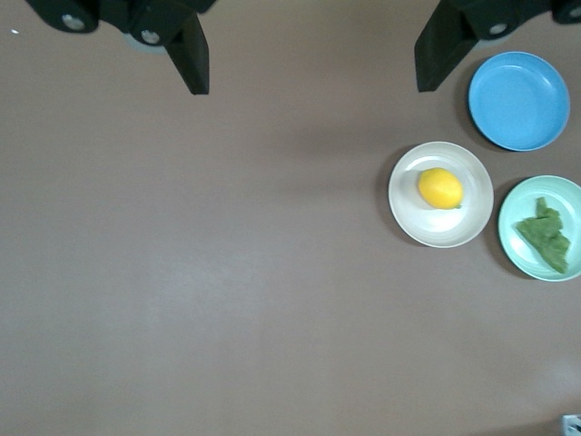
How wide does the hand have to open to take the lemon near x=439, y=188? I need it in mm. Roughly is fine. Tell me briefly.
Roughly 73 mm.
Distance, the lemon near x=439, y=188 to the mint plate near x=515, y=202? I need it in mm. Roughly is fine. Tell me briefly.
~183 mm
